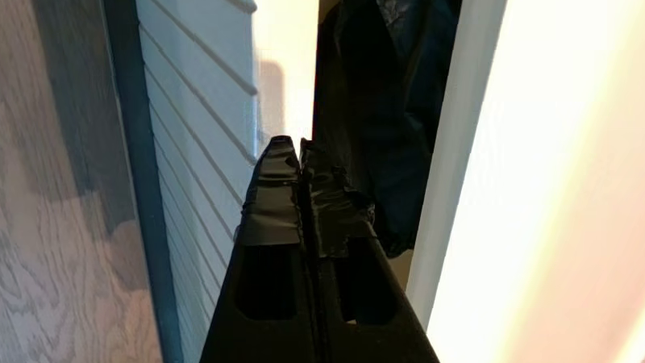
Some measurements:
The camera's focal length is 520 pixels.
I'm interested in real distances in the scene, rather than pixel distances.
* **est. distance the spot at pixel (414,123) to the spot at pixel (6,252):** 0.529 meters
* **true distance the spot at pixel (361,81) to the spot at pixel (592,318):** 0.200 meters
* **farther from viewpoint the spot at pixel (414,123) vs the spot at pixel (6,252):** the spot at pixel (6,252)
